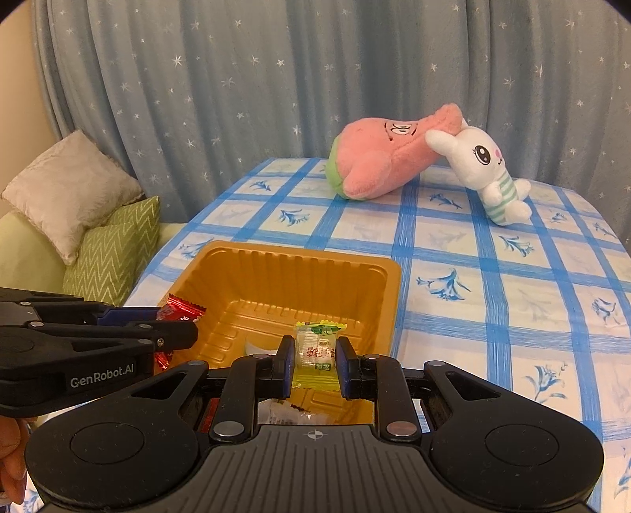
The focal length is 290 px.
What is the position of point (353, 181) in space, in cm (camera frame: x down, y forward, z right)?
(-12.9, 40.0, 5.5)

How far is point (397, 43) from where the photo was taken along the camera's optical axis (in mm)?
519

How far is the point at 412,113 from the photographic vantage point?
1.997 ft

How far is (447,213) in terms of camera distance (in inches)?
17.23

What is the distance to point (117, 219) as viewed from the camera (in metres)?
0.79

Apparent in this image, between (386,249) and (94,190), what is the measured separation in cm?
97.3

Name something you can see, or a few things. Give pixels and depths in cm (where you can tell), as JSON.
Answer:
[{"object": "white rabbit plush", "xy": [489, 174], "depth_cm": 34.7}, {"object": "yellow-green clear candy", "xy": [318, 351]}, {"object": "star-print curtain", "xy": [276, 79], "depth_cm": 59.5}, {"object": "orange plastic tray", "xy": [300, 261], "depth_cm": 29.2}, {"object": "pink plush toy", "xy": [391, 158], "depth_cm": 40.8}]

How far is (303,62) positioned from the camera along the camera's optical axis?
0.56 meters

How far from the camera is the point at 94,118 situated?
78.4cm

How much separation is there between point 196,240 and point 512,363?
46.2cm

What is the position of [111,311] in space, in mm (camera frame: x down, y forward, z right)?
(27, 170, -142)

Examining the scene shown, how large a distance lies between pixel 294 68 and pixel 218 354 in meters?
0.63

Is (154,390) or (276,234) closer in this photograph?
(154,390)

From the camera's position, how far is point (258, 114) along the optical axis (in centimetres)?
67.8

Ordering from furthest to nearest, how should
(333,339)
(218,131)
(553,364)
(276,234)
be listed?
(218,131) → (276,234) → (553,364) → (333,339)

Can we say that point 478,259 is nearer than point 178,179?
Yes

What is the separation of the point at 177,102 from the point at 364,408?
0.87m

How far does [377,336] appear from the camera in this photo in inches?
8.30
